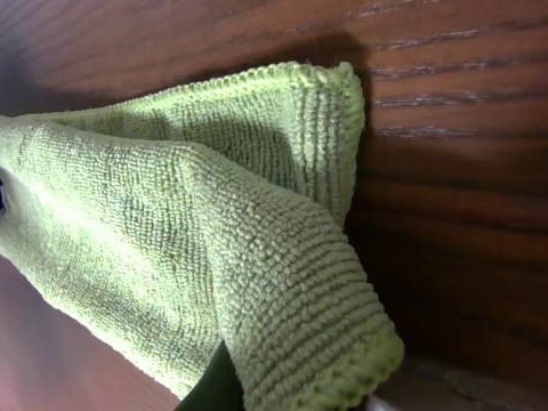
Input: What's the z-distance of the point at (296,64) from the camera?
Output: 0.08 m, roughly.
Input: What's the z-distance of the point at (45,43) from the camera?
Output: 0.16 m, roughly.
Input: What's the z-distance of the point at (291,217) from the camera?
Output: 0.07 m, roughly.
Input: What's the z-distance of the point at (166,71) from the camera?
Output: 0.11 m, roughly.
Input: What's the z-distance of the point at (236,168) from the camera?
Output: 0.09 m, roughly.
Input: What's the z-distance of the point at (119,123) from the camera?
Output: 0.12 m, roughly.
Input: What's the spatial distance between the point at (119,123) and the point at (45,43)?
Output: It's about 0.07 m.
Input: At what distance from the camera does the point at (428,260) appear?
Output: The camera is 0.07 m from the point at (428,260).
